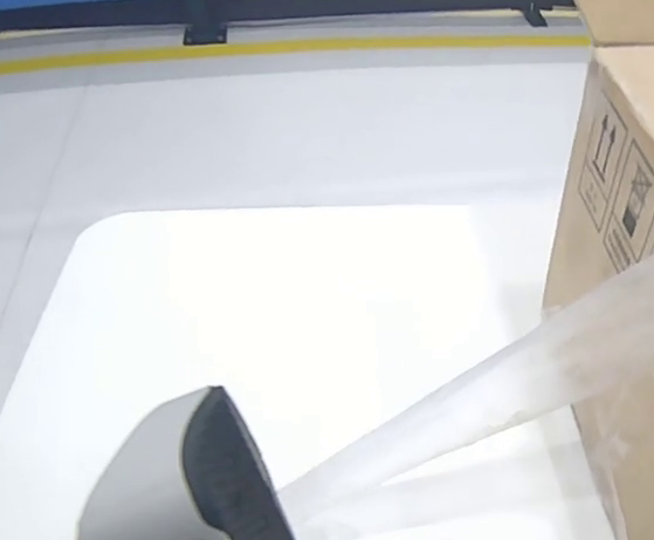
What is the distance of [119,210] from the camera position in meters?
1.532

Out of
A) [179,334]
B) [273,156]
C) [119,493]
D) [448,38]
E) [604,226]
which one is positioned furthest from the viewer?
[448,38]

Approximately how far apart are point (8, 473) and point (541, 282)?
1.032 feet

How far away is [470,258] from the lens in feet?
1.251

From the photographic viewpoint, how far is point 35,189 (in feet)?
5.370

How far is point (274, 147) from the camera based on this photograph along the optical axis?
168.2 cm

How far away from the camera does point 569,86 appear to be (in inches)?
70.90

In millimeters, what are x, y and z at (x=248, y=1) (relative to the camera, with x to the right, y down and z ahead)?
(-234, -854, 2167)

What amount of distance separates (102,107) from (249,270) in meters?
1.668

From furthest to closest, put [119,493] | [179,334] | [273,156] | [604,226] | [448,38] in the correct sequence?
1. [448,38]
2. [273,156]
3. [179,334]
4. [604,226]
5. [119,493]

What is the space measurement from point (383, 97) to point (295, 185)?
0.485m

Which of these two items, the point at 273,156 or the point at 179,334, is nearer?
the point at 179,334

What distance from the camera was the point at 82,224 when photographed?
1509 millimetres

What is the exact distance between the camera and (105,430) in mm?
323

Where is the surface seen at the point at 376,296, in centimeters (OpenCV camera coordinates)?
(3.0, 1.6, 36.8)

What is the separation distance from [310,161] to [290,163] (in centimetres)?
5.1

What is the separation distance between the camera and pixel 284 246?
16.31 inches

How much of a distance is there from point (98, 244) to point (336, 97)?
4.923ft

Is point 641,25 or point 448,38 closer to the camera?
point 641,25

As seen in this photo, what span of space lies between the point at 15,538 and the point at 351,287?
0.720ft

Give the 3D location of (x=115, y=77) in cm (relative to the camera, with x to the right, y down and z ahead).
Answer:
(-60.9, -55.2, 204.3)

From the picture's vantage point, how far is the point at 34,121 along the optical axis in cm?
189.1

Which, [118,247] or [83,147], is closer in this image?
[118,247]
